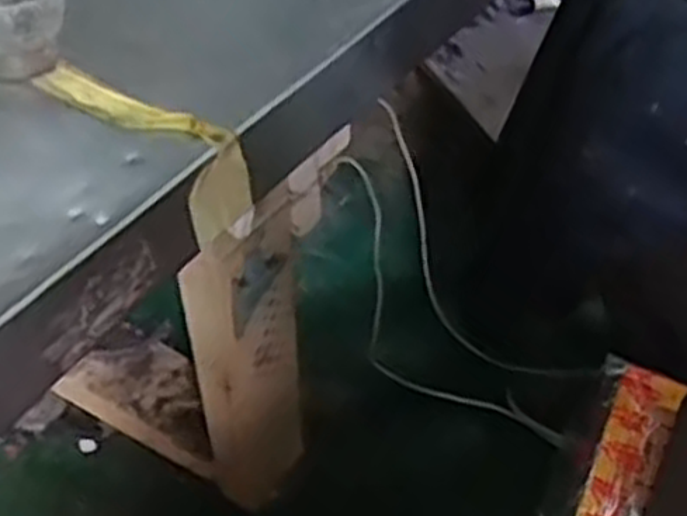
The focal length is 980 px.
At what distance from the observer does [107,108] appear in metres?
0.54

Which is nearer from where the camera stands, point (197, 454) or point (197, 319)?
point (197, 319)

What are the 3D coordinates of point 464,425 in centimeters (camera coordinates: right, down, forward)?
(14.1, 19.6, 113.7)

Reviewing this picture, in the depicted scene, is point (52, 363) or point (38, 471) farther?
point (38, 471)

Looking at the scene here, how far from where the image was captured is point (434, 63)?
1493 mm

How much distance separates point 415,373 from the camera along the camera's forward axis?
4.144ft

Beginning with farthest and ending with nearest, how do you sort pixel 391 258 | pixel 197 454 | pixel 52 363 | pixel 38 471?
pixel 391 258
pixel 38 471
pixel 197 454
pixel 52 363

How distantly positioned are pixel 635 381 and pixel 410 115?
923 millimetres

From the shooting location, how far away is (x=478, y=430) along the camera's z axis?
3.736 ft

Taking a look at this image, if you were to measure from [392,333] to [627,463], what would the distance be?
63.4cm

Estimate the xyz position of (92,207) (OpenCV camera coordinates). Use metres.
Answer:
(-0.117, -0.023, 0.494)

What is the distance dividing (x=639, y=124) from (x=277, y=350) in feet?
1.31

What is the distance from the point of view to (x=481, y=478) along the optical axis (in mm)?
1079

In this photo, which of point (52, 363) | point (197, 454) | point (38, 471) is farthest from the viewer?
point (38, 471)

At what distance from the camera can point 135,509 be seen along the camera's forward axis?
109.5 cm

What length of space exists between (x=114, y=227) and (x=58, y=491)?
742 mm

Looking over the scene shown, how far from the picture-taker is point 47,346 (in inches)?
18.51

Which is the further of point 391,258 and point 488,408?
point 391,258

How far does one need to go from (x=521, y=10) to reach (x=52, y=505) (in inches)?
39.71

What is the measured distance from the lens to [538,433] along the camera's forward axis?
1158 mm

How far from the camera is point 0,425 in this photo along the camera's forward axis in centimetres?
45.7

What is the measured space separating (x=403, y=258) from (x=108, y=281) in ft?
2.86

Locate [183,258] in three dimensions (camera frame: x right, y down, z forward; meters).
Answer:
(-0.081, 0.001, 0.530)
